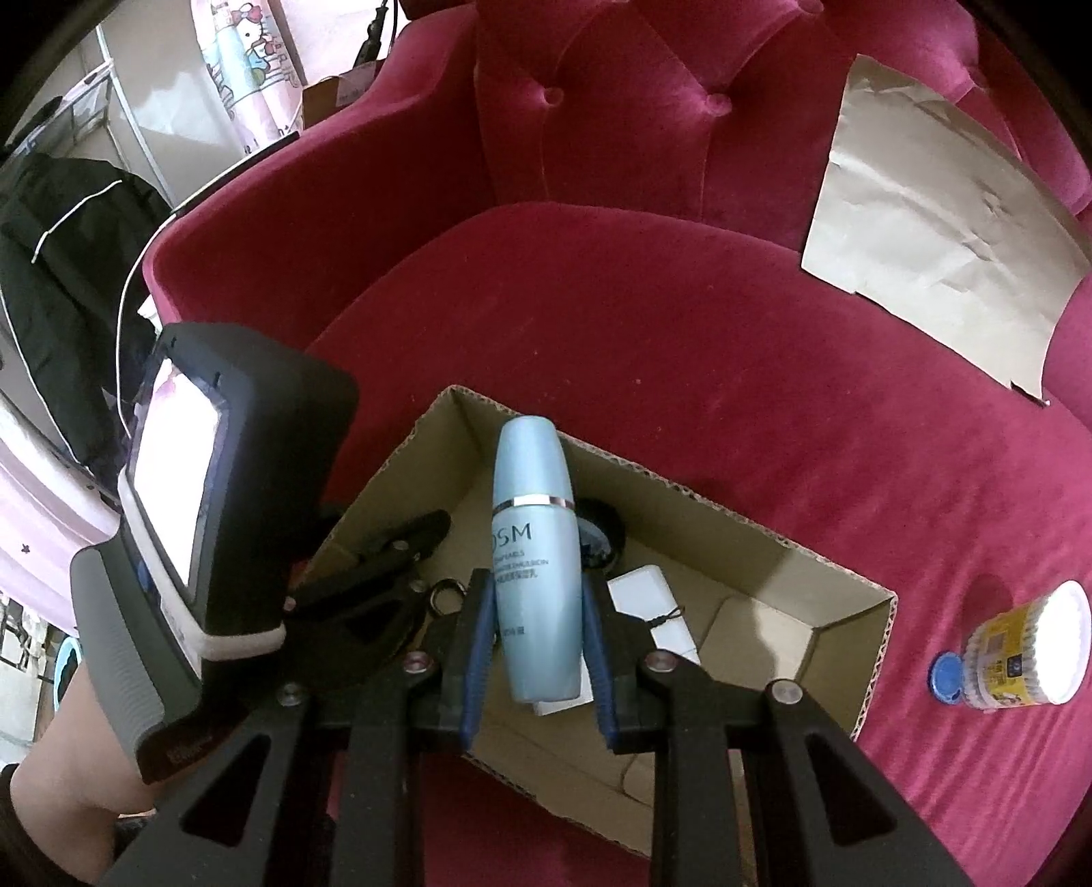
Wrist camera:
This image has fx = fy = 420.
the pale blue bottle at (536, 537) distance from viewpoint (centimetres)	11.1
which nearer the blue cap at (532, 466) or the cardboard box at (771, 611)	blue cap
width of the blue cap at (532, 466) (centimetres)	2.0
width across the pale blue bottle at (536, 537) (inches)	0.9
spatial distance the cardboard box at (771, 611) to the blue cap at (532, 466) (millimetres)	144
